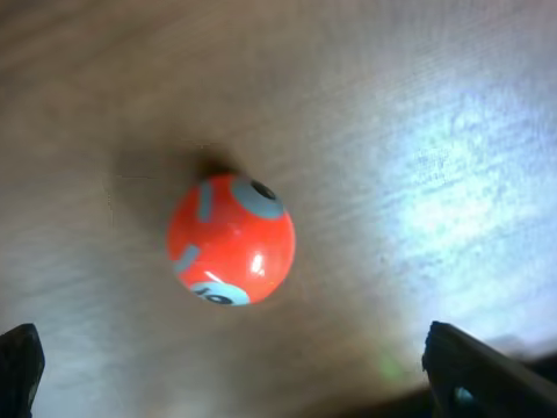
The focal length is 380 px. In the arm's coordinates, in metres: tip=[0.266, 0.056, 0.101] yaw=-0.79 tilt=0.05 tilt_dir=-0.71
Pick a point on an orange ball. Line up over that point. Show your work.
Orange ball: at (231, 231)
Where the gripper would land: (217, 235)
Error right in the picture ≈ 0.005 m
Error up in the picture ≈ 0.001 m
Picture right, in the arm's axes = (cos(yaw), sin(yaw)) = (cos(-0.79), sin(-0.79)) = (0.704, -0.710)
Picture up, in the arm's axes = (-sin(yaw), cos(yaw)) = (0.710, 0.704)
Move = error right * picture right + error up * picture up = 0.005 * (0.704, -0.710) + 0.001 * (0.710, 0.704) = (0.004, -0.003) m
New position = tip + move = (0.266, 0.056) + (0.004, -0.003) = (0.270, 0.053) m
Distance to move = sqrt(0.004^2 + (-0.003)^2) = 0.005 m
Lined up to begin with (within 0.02 m)? 0.005 < 0.02, so yes
